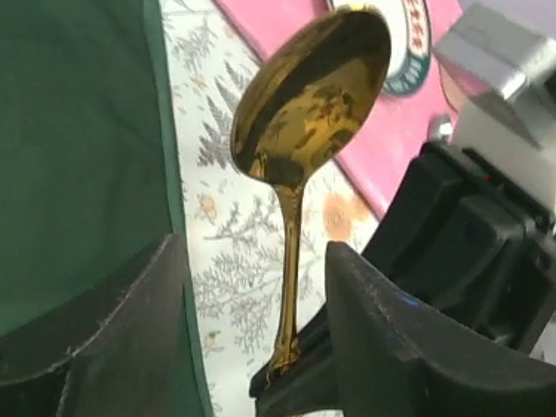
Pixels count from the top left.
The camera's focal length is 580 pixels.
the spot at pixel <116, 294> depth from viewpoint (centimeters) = 10.2
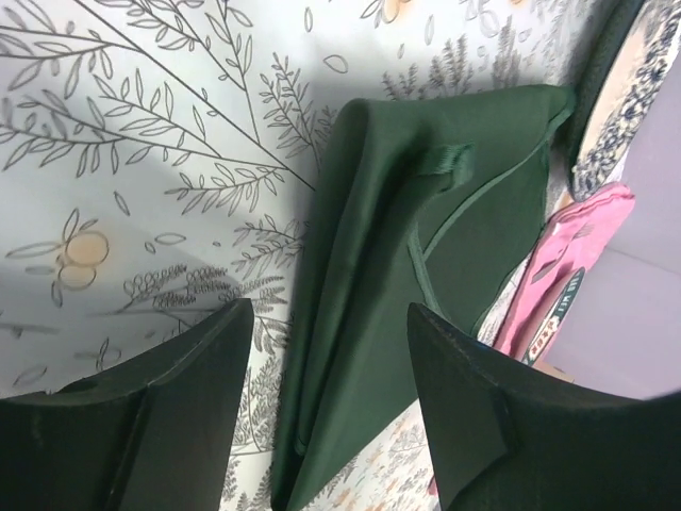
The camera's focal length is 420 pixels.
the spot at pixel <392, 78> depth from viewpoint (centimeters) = 15.7
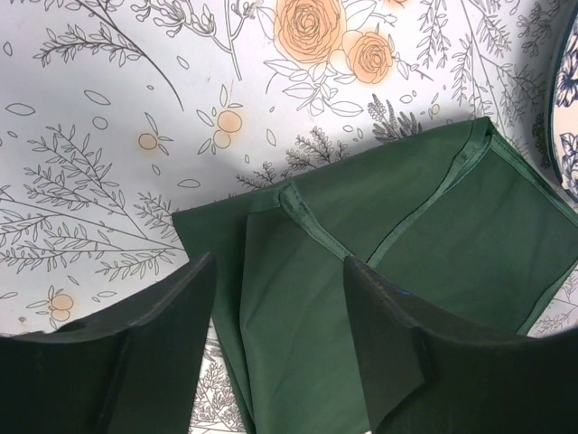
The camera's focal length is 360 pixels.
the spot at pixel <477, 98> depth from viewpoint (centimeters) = 22.9
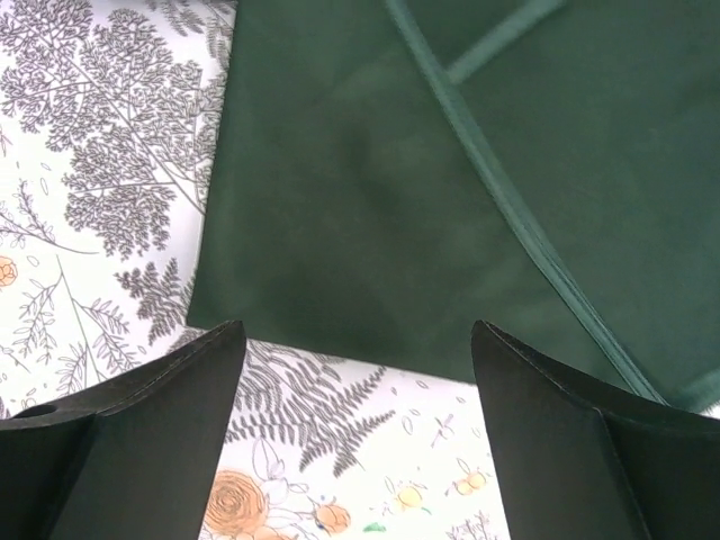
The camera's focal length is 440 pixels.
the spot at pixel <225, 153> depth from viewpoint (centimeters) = 21.3
